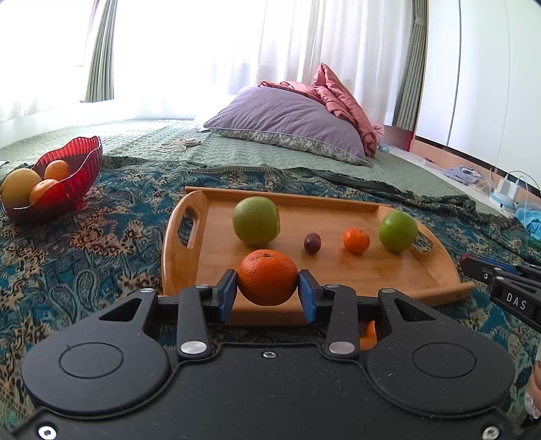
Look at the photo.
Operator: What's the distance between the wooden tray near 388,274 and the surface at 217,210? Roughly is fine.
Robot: 0.26 metres
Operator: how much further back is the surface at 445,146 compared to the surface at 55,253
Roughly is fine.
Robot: 1.05 metres
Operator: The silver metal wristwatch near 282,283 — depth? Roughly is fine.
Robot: I can't spot any silver metal wristwatch.
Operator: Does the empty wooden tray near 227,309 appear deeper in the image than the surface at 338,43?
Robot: I can't find the empty wooden tray in this picture.
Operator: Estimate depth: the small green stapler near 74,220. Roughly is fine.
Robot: I can't spot any small green stapler.
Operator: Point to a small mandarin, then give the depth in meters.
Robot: 356,241, 0.31 metres
